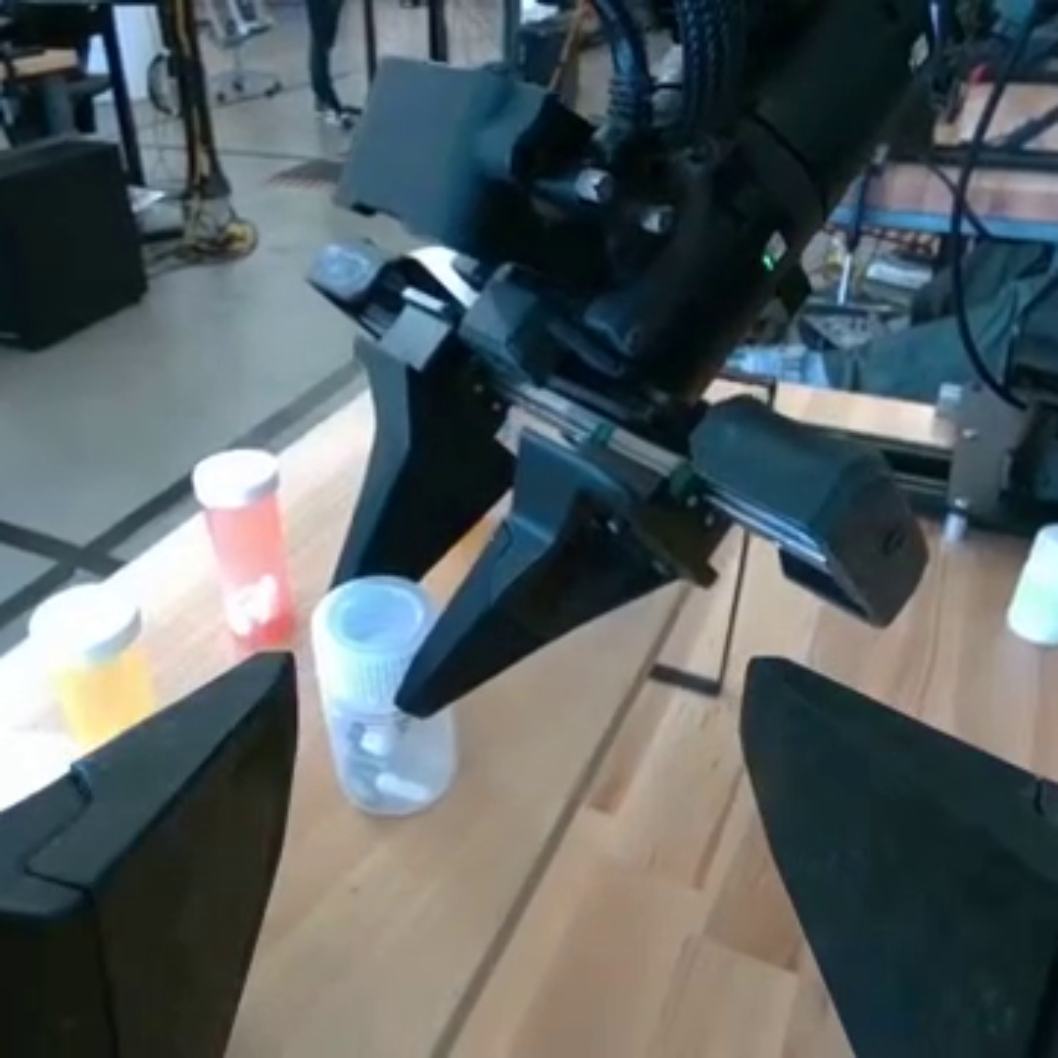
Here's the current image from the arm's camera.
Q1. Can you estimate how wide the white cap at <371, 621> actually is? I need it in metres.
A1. Around 0.026 m across.

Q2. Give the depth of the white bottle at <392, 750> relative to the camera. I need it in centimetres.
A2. The depth is 24.6 cm.

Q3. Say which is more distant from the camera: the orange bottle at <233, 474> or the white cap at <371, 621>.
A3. That's the orange bottle.

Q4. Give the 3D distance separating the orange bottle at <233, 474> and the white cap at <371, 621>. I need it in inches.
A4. Roughly 3.6 in.

